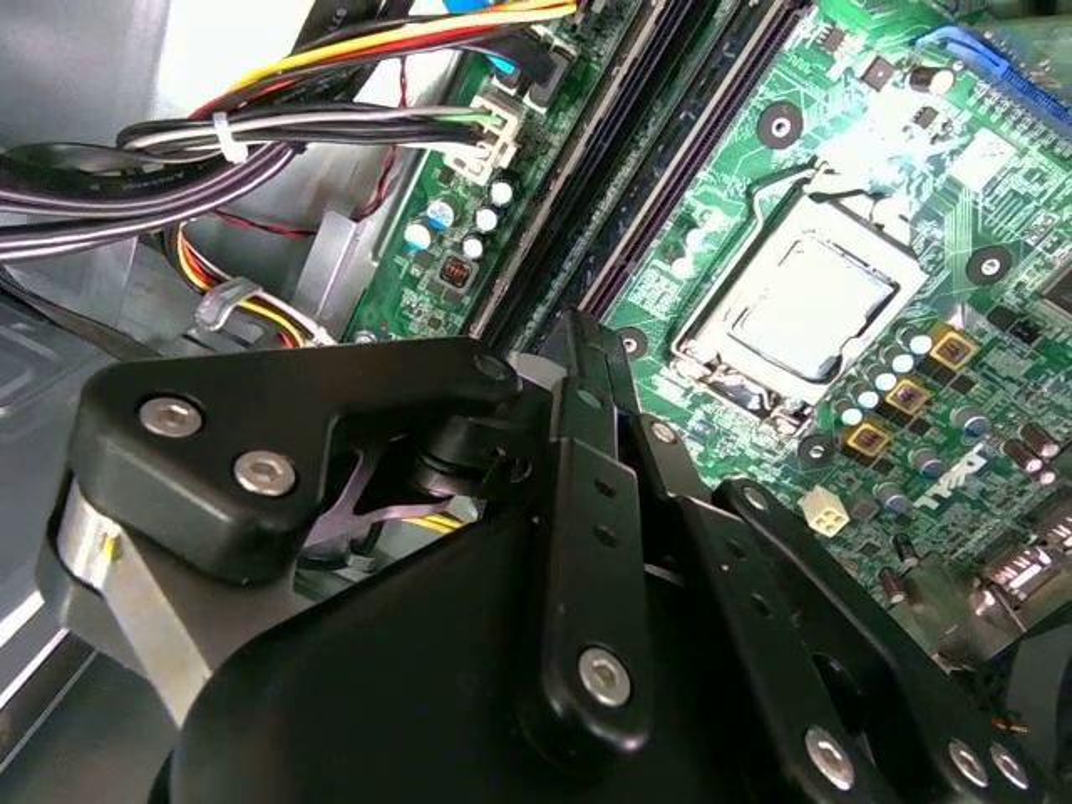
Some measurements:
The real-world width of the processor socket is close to 5.5 centimetres.
